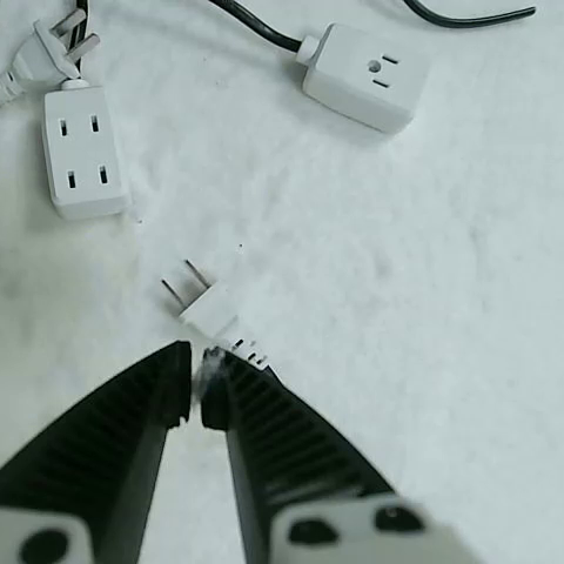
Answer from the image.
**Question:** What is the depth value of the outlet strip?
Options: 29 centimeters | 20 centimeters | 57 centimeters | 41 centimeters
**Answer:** 20 centimeters

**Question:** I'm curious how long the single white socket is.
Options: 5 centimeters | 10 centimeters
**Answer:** 5 centimeters

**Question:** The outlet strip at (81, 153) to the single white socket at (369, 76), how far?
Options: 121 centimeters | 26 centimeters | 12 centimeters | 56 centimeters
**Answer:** 12 centimeters

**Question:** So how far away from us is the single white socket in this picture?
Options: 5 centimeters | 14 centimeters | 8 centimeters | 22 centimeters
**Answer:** 22 centimeters

